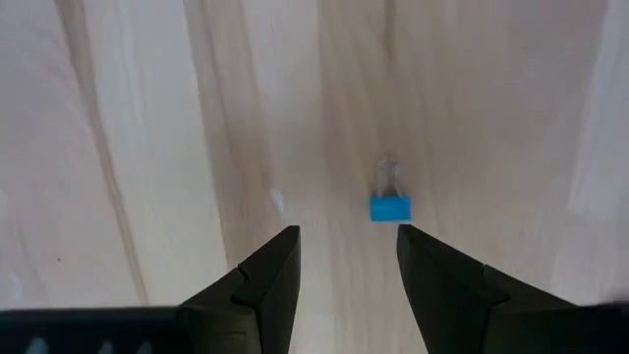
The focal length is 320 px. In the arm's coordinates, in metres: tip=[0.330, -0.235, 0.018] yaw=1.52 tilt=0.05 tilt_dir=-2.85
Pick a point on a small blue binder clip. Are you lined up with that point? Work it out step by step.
Small blue binder clip: at (389, 203)
Going straight down, the gripper lands at: (342, 208)
Gap right in the image ≈ 0.019 m
Gap up in the image ≈ 0.004 m
Image right, in the arm's axes = (cos(yaw), sin(yaw)) = (cos(1.52), sin(1.52)) = (0.051, 0.999)
Image up, in the arm's axes = (-sin(yaw), cos(yaw)) = (-0.999, 0.051)
Move = gap right * image right + gap up * image up = 0.019 * (0.051, 0.999) + 0.004 * (-0.999, 0.051) = (-0.003, 0.019) m
Goal = tip + move = (0.330, -0.235) + (-0.003, 0.019) = (0.327, -0.216) m
Distance to move = sqrt((-0.003)^2 + 0.019^2) = 0.019 m
Lined up (within 0.02 m)? 0.019 < 0.02, so yes
